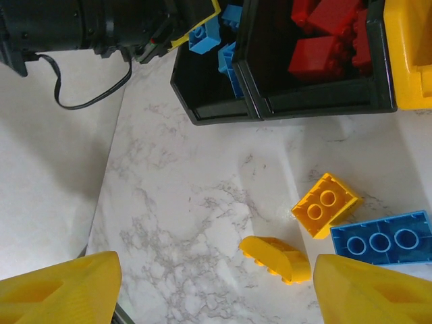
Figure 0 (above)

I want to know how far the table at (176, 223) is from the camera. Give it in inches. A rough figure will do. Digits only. 16
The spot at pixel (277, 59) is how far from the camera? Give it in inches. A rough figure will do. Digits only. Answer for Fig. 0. 11
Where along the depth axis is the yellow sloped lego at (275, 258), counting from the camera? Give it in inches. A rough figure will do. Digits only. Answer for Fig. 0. 9
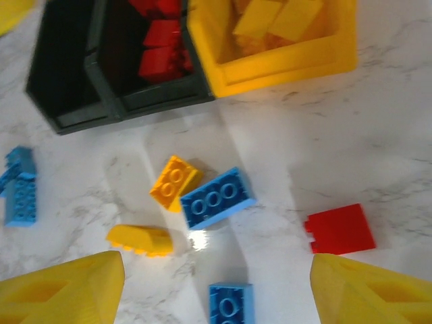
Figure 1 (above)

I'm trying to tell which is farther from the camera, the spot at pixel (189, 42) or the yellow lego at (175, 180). yellow lego at (175, 180)
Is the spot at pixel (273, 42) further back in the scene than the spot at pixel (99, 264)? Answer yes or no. yes
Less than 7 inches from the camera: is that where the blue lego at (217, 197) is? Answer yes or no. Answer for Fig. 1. no
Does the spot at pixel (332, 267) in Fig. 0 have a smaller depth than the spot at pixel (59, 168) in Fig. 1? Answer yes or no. yes
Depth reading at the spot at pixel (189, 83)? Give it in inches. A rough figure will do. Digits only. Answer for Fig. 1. 10
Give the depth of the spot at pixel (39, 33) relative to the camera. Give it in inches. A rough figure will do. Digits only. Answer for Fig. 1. 14
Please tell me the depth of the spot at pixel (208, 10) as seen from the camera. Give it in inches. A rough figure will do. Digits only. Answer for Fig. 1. 9
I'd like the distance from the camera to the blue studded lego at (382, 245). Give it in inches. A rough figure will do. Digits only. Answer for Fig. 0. 7
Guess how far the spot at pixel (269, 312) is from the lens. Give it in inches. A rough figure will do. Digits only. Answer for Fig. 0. 10
